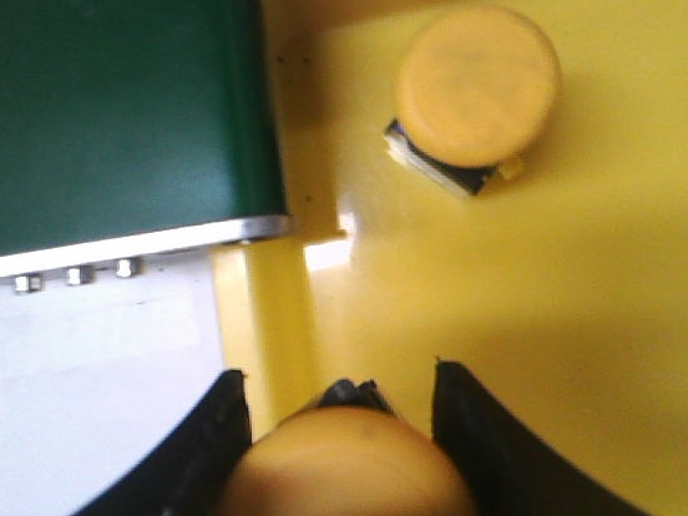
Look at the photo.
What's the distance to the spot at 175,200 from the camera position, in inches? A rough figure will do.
6

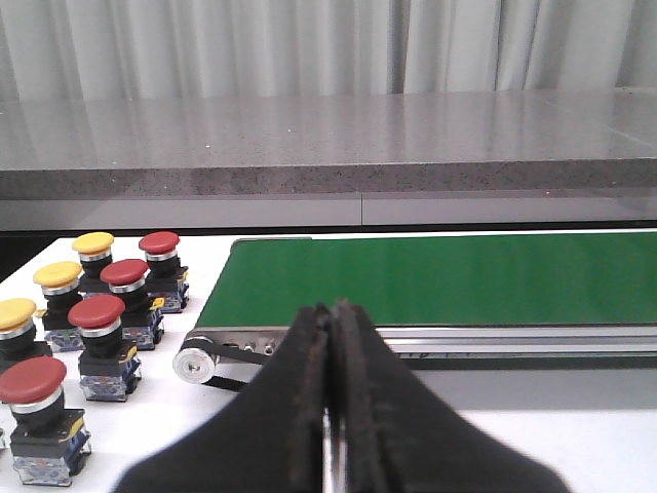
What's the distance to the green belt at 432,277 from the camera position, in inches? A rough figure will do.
16

